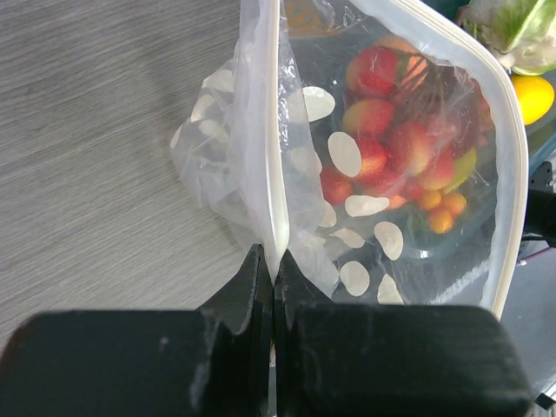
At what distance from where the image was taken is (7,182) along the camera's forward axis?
260 mm

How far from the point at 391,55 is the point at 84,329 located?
0.627ft

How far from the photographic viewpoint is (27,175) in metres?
0.265

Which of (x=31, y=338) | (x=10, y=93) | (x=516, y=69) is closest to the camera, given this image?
(x=31, y=338)

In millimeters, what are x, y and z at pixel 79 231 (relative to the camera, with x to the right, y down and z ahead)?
(-170, 18, 288)

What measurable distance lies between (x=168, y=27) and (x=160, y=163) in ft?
0.375

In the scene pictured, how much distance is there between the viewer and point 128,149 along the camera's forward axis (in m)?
0.290

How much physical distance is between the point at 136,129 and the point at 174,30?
89 millimetres

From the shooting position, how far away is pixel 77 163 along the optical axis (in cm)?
27.7

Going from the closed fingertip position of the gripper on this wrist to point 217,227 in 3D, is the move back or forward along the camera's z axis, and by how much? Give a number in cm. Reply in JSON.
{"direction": "forward", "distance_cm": 18.9}

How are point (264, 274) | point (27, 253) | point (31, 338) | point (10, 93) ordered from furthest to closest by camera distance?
point (27, 253) → point (10, 93) → point (264, 274) → point (31, 338)

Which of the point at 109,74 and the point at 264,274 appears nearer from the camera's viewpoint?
the point at 264,274

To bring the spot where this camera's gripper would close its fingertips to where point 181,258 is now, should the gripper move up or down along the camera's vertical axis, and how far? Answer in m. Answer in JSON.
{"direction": "down", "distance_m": 0.028}

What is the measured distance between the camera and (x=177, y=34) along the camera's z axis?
287 mm

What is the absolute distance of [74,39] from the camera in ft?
0.848

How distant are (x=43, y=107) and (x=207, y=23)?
0.490 feet

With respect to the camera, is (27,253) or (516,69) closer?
(27,253)

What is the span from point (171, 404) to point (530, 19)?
1.392 feet

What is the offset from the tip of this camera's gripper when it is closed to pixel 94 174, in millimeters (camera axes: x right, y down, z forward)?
(-151, -49, 134)

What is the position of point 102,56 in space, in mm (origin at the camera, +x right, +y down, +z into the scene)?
(-140, -123, 268)

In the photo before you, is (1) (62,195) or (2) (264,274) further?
(1) (62,195)

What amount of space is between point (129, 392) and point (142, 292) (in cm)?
32.0

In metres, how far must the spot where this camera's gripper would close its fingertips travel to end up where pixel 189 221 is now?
0.195

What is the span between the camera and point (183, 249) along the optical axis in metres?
0.330

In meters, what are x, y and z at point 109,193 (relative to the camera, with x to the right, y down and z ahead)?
(-0.146, -0.015, 0.291)

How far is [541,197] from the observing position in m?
0.457

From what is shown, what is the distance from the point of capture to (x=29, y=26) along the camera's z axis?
0.807 ft
